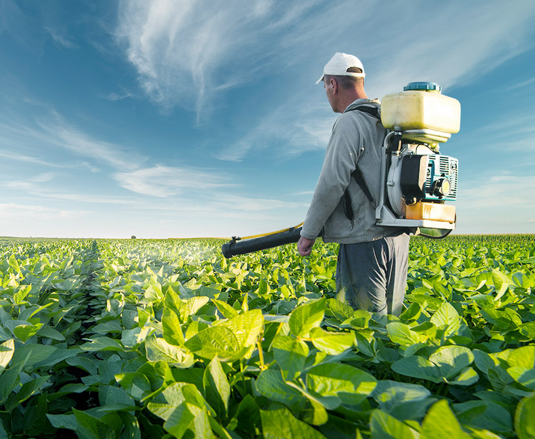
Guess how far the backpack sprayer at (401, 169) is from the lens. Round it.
1.56 metres
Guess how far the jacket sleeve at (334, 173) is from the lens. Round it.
1.63 metres
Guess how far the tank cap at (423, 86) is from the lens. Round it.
1.61 metres
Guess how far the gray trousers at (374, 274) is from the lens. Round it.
1.66 metres
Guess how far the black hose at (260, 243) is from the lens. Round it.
1.93 metres
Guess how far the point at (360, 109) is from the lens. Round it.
1.75 metres
